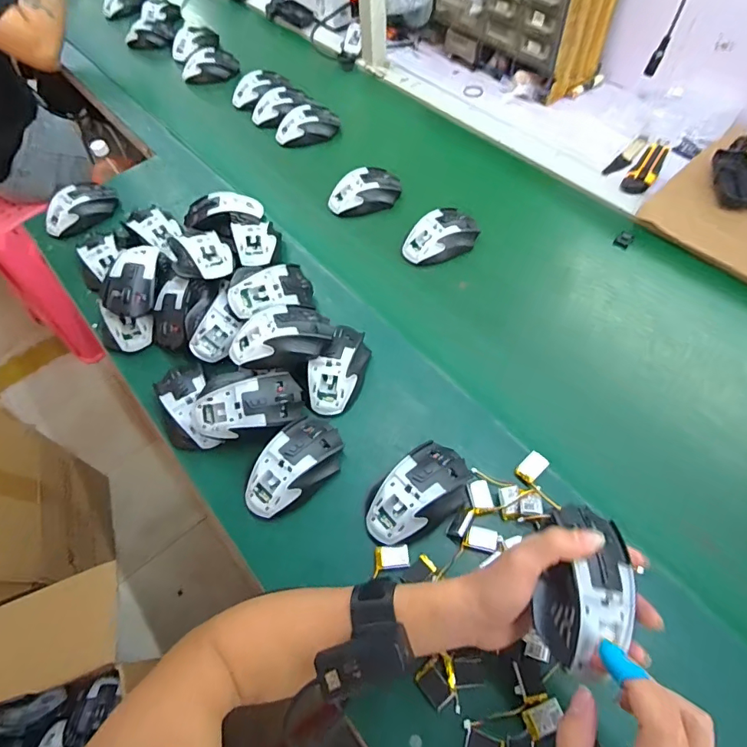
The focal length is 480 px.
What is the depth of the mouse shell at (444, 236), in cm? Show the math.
Endpoints: (400, 253), (475, 222)
True size ≈ 11.7 cm
Apparent size = √((475 - 400)² + (253 - 222)²) = 81 px
Distance = focal length × true size / apparent size = 480 × 11.7 / 81 = 69.3 cm
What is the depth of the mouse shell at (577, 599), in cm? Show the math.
Endpoints: (579, 505), (579, 671)
True size ≈ 12.0 cm
Apparent size = 671 - 505 = 166 px
Distance = focal length × true size / apparent size = 480 × 12.0 / 166 = 34.7 cm
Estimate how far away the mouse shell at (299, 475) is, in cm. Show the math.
Endpoints: (248, 510), (336, 428)
True size ≈ 12.7 cm
Apparent size = √((336 - 248)² + (510 - 428)²) = 120 px
Distance = focal length × true size / apparent size = 480 × 12.7 / 120 = 50.8 cm
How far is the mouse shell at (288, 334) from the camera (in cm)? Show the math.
Endpoints: (236, 335), (331, 340)
True size ≈ 11.0 cm
Apparent size = √((331 - 236)² + (340 - 335)²) = 95 px
Distance = focal length × true size / apparent size = 480 × 11.0 / 95 = 55.6 cm
